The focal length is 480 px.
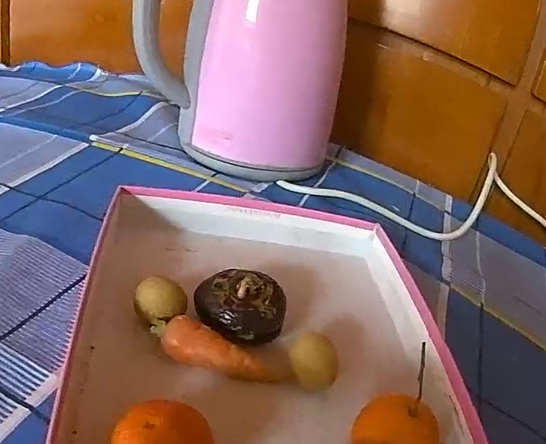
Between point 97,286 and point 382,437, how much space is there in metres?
0.154

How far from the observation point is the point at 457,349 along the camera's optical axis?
0.291 m

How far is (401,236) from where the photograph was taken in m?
0.396

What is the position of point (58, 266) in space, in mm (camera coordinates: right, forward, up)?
(-127, 261, -23)

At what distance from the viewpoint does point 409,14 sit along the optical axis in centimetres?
49.5

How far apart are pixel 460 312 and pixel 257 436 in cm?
20.8

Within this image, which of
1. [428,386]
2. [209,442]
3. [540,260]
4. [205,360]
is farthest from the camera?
[540,260]

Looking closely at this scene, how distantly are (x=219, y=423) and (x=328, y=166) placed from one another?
0.344m

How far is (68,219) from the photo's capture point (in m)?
0.310

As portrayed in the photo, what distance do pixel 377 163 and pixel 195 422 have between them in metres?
0.432

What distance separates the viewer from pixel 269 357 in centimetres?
23.2

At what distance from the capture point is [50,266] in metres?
0.259

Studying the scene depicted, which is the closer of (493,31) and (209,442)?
(209,442)

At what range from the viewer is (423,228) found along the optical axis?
434mm

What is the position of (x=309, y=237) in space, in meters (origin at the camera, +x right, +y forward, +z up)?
(0.026, 0.331, -0.010)

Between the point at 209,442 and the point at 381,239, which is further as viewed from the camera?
the point at 381,239

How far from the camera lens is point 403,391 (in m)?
0.238
